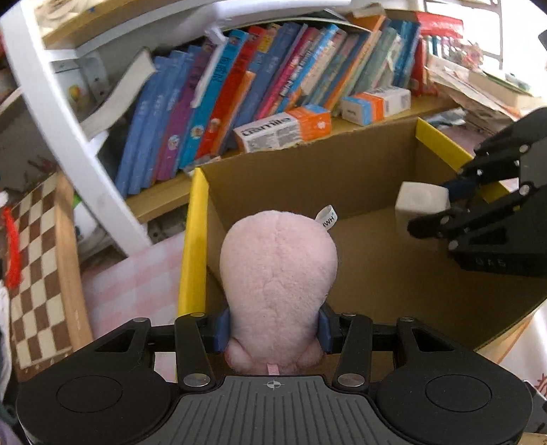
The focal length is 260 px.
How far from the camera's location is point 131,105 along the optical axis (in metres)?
0.32

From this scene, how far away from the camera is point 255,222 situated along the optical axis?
0.449ft

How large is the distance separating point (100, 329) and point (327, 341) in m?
0.29

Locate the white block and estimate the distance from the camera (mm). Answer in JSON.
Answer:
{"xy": [421, 203], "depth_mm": 172}

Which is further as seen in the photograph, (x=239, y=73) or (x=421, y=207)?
(x=239, y=73)

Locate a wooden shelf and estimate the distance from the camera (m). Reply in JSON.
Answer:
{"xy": [161, 196], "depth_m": 0.373}

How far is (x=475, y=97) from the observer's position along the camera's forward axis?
12.70 inches

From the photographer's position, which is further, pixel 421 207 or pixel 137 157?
pixel 137 157

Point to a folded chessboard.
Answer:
(34, 271)

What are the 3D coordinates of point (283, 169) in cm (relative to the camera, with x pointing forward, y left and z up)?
(23.8, -0.9, 4.8)

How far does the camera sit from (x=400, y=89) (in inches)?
16.73

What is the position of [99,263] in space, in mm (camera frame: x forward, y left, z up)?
(364, 287, -62)

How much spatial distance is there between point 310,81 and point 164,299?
0.39 m

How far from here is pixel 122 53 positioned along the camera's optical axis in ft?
1.29

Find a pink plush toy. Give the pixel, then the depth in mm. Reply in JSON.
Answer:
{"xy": [277, 278], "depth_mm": 119}

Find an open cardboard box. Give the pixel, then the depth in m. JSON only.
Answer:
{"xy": [310, 179], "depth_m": 0.245}

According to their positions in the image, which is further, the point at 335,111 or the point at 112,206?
the point at 335,111

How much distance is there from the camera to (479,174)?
145mm

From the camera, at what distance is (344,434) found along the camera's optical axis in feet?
0.13

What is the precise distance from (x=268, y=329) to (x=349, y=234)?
176mm

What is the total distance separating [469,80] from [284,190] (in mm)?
501

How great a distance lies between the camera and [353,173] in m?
0.24
